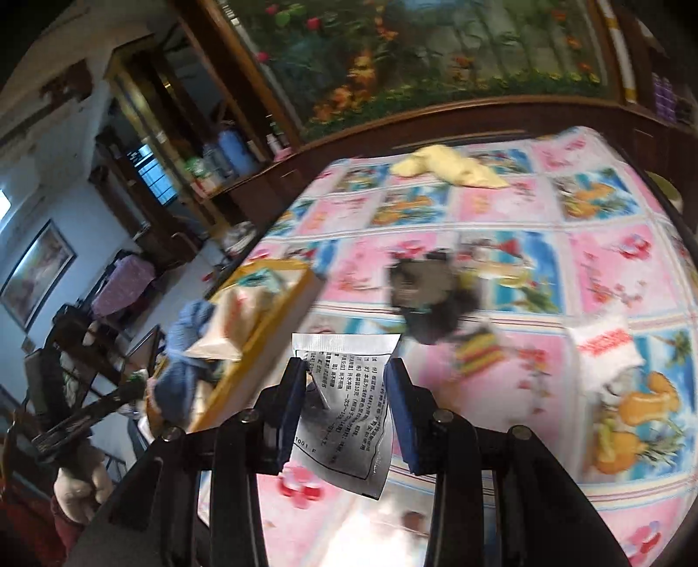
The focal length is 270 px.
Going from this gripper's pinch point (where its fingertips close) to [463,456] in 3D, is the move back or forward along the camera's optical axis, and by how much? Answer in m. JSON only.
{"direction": "back", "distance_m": 0.074}

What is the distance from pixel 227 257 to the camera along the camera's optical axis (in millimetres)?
2217

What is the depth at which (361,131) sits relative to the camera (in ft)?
3.819

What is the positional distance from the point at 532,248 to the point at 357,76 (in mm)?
1234

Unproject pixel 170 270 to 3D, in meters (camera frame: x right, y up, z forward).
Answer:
(-2.730, 0.403, 3.548)

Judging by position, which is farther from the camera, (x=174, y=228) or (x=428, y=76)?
(x=174, y=228)

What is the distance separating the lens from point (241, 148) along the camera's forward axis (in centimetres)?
147.0

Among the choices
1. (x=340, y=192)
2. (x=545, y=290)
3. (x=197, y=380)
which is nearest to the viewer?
(x=545, y=290)

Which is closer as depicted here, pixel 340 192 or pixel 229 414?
pixel 229 414

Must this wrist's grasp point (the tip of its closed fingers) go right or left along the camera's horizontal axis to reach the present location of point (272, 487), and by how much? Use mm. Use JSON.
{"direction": "left", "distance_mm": 67}

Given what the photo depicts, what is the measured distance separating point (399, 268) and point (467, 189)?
24.7cm

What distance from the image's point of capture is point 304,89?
3.712ft

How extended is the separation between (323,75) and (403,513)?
61.46 inches

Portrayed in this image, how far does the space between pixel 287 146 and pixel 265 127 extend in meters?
0.215

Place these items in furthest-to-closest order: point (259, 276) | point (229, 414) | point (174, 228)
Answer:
point (174, 228)
point (259, 276)
point (229, 414)

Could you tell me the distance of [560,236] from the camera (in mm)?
233

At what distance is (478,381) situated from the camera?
18.8 centimetres

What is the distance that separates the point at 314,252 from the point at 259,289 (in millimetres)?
145

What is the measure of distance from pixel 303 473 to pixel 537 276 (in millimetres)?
286

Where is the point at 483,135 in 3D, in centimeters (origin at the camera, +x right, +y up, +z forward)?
(61.0, 71.3, 92.4)

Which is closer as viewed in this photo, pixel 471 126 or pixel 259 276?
pixel 259 276

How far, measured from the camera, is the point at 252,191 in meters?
1.555

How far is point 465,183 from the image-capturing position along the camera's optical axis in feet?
1.211

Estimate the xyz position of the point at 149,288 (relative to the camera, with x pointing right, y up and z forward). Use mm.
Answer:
(-2915, 106, 3221)

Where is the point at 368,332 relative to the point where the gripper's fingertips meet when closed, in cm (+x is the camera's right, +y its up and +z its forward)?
(2.2, 0.0, 14.3)

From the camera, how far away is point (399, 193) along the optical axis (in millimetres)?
447

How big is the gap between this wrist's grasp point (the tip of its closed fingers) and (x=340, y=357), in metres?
0.007
